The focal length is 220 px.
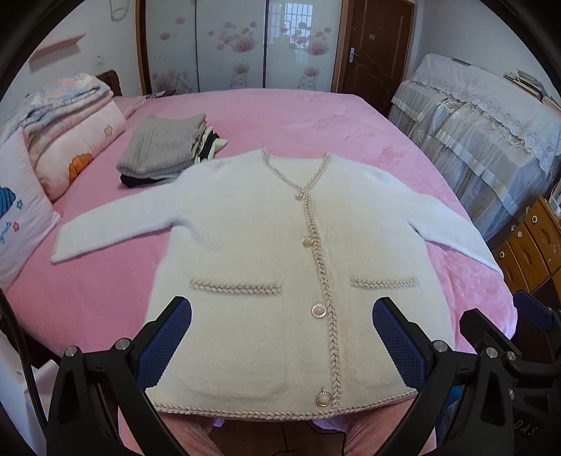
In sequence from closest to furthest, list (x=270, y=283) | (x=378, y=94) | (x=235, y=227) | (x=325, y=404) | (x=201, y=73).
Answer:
(x=325, y=404)
(x=270, y=283)
(x=235, y=227)
(x=201, y=73)
(x=378, y=94)

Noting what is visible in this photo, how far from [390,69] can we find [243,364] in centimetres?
328.3

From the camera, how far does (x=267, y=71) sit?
65.42 inches

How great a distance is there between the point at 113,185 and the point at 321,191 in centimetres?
61.9

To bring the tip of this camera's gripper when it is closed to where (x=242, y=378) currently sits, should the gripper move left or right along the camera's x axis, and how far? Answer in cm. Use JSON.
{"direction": "left", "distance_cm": 4.9}

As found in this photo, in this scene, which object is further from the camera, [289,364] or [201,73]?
[201,73]

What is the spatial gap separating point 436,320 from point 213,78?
2.455m

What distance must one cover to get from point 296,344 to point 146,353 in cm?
25.1

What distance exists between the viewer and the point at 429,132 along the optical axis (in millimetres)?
1094

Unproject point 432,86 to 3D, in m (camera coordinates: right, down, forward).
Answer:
(1.191, -1.182, 1.041)

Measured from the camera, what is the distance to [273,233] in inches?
15.87

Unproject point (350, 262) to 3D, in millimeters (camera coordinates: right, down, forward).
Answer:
(126, 44, 368)

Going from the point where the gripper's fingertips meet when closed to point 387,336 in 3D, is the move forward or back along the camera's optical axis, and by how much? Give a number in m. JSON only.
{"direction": "back", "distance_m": 0.043}

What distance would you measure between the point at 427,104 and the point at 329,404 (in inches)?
70.92

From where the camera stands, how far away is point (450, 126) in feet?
2.915

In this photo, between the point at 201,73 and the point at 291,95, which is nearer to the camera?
the point at 291,95

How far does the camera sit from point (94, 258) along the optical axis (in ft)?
1.122

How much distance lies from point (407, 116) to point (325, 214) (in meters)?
1.663

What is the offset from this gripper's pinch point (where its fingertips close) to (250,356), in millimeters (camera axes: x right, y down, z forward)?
(-40, 128, 133)

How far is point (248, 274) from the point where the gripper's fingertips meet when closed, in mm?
222

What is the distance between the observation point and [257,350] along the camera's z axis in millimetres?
270

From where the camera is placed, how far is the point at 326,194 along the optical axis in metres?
0.487

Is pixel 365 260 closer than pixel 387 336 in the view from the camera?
No

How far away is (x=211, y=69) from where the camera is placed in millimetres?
1605

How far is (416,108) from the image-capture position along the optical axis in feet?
4.020

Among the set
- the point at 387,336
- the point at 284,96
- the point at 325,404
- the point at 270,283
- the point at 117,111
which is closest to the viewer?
the point at 387,336

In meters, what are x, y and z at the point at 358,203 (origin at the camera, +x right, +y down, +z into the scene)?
(0.182, -0.079, 0.471)
